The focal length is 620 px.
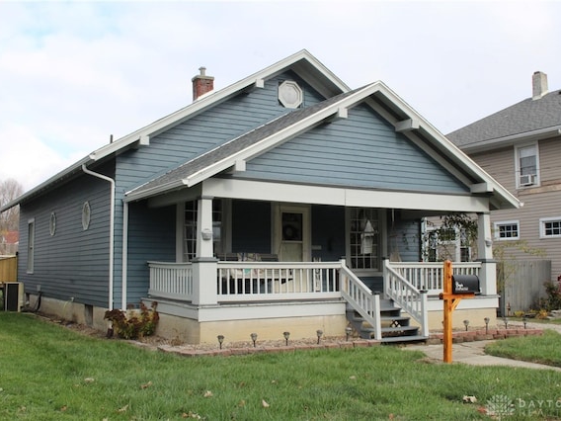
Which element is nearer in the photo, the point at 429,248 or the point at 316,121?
the point at 316,121

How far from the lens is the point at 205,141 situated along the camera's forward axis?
575 inches

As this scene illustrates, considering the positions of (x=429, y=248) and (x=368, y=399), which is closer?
(x=368, y=399)

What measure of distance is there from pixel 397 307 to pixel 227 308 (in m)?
3.68

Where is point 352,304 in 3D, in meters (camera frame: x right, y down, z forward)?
(1.41, 1.86, 12.29)

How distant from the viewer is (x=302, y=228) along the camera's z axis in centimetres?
1539

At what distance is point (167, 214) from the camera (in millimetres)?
13766

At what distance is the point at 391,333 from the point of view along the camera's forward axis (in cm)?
1212

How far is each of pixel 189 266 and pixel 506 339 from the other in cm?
627

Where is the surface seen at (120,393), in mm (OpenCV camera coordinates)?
(-1788, 2053, 6983)

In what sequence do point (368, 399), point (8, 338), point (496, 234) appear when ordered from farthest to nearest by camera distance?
point (496, 234), point (8, 338), point (368, 399)

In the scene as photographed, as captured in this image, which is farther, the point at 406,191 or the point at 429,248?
the point at 429,248

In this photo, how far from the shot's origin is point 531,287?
68.6 ft

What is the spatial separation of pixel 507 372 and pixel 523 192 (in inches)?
617

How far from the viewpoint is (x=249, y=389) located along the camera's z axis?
7073 mm

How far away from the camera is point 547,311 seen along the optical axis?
2009 centimetres

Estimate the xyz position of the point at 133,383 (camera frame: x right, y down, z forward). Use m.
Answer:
(-1.76, 2.08, 7.49)

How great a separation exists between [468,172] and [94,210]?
28.2 ft

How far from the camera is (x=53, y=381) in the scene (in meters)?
7.62

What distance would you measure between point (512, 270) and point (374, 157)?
29.5 feet

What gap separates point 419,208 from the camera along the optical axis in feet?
45.2

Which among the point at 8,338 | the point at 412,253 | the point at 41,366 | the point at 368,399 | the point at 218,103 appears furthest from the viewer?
the point at 412,253

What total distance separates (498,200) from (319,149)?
16.5 feet
